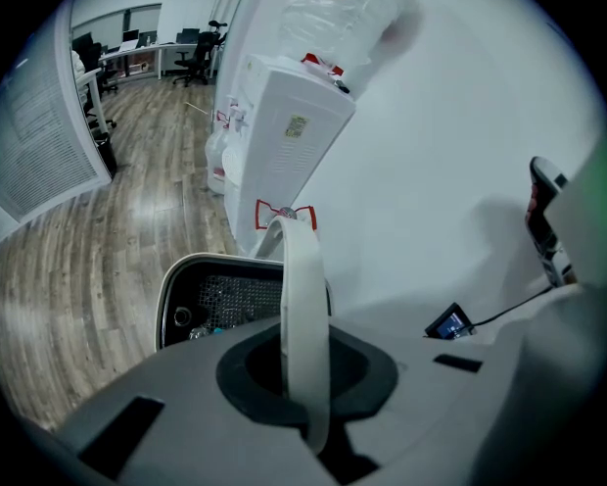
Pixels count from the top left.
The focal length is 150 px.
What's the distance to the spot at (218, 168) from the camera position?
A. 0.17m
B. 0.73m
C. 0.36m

B.

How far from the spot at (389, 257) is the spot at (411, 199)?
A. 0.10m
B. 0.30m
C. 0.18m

C.

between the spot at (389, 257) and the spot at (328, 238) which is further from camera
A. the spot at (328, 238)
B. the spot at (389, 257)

A.

